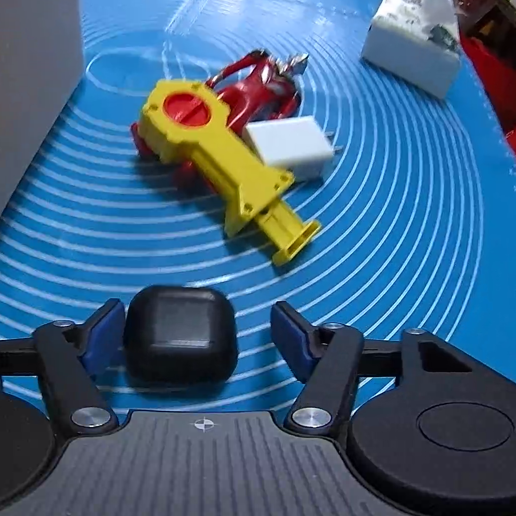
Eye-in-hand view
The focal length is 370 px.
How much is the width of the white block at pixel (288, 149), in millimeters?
The white block at pixel (288, 149) is approximately 50 mm in width.
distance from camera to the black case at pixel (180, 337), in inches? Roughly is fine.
The estimated depth of the black case at pixel (180, 337) from the camera is 6 in.
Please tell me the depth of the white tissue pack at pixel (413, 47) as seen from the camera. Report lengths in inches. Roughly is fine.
Looking through the camera, the white tissue pack at pixel (413, 47) is about 10 in away.
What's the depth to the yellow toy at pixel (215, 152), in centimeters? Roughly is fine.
The yellow toy at pixel (215, 152) is at a depth of 18 cm.
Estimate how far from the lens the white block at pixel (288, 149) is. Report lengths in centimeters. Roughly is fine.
Along the camera's viewing axis, the white block at pixel (288, 149) is 20 cm out.
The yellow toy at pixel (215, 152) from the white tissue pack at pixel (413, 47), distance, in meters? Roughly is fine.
The actual distance between the yellow toy at pixel (215, 152) and the white tissue pack at pixel (413, 47) is close to 0.22 m.
